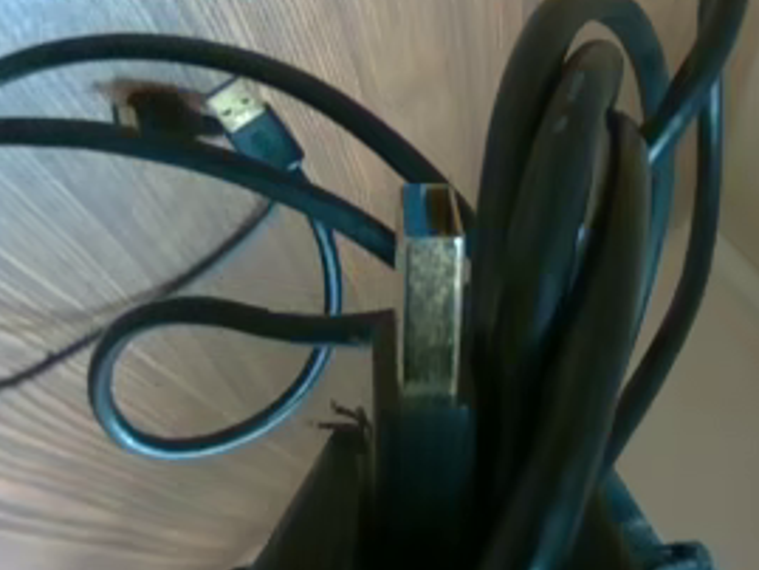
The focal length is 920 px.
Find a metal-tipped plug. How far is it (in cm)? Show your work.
Position in the image: (433, 277)
Edges: (434, 184), (434, 404)
Span in pixels = 404 - 184 = 220 px
Actual span ≈ 1.9 cm
Depth = focal length * actual span / span in pixels = 920 * 1.9 / 220 = 7.9 cm
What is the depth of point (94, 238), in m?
0.407
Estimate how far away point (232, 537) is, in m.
0.851
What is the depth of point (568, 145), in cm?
8.8
